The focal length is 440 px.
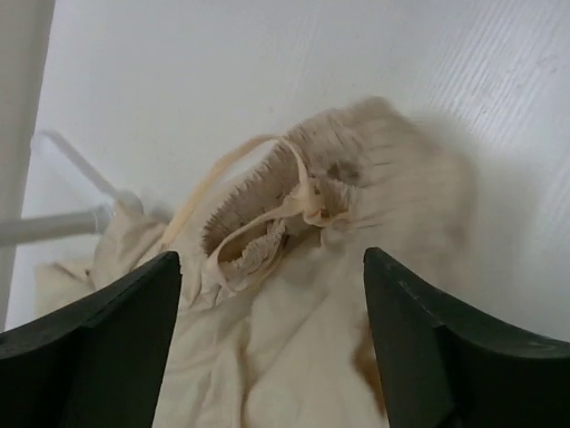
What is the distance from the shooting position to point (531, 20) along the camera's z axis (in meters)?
0.24

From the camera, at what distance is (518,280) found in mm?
262

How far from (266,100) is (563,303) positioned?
252 mm

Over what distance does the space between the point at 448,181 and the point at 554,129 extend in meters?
0.06

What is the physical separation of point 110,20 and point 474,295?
45.7cm

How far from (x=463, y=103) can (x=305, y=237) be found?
0.14 metres

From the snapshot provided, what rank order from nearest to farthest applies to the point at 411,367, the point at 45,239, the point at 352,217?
1. the point at 411,367
2. the point at 352,217
3. the point at 45,239

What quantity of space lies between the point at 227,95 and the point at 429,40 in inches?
7.05

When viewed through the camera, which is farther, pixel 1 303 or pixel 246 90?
pixel 1 303

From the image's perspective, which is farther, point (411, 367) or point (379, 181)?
point (379, 181)

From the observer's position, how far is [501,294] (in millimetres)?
268

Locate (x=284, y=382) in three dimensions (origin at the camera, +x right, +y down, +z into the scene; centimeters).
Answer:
(0.0, 13.3, 35.2)

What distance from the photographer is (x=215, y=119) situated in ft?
1.30

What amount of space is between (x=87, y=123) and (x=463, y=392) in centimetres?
54.4

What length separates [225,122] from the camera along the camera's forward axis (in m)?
0.39

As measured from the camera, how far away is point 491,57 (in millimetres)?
258

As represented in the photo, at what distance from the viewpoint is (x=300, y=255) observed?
340mm

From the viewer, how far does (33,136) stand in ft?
1.97

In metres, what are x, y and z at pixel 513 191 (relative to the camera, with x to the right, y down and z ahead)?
(0.136, -0.014, 0.258)

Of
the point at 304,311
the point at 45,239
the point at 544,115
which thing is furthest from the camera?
the point at 45,239

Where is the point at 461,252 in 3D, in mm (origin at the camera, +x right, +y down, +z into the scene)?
(112, 24, 279)

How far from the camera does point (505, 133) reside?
0.846 ft
